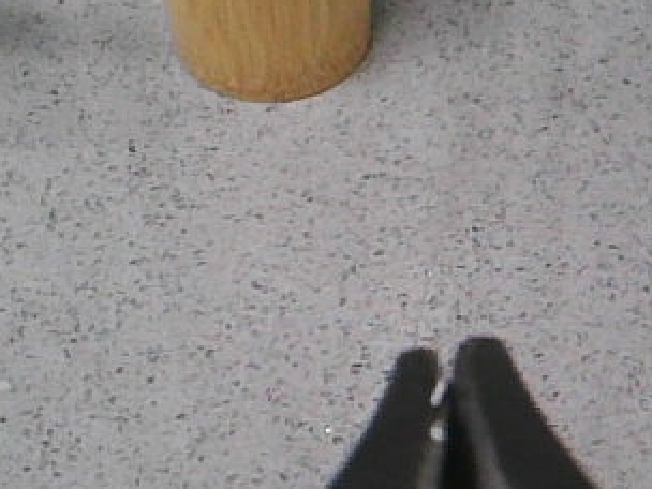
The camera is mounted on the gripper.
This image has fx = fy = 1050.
What depth does the camera see pixel 562,230 at (inches)? approximately 14.5 inches
How far is pixel 269,277 from where the picture was taken (inches)? approximately 14.2 inches
For this image, determine the depth of pixel 438,54. In inches, please. approximately 16.6 inches
Can you tell how far pixel 505,1 is from the camera (inches)? approximately 17.3 inches
How far would I have to move to get from pixel 269,277 to pixel 646,181 in a straight line (inches)? approximately 5.6 inches
